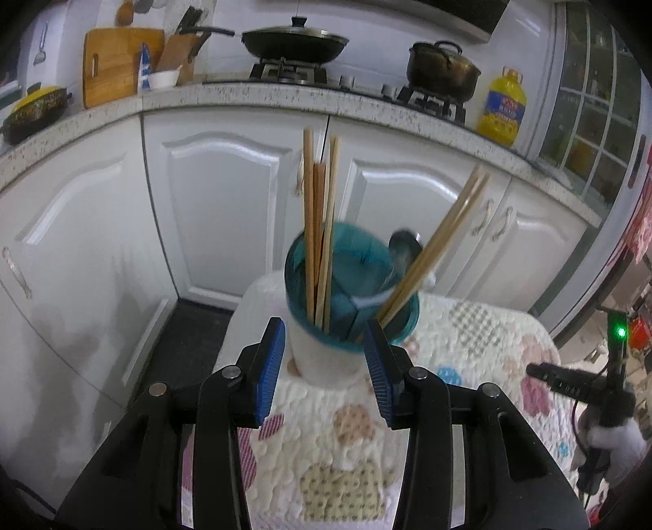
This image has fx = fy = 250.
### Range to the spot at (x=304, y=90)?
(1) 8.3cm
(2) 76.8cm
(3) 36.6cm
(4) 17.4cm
3

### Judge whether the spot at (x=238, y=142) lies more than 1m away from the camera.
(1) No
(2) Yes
1

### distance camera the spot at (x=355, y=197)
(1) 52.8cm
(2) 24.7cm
1

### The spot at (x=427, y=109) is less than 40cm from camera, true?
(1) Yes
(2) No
2

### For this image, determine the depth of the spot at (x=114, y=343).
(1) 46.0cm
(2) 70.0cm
1

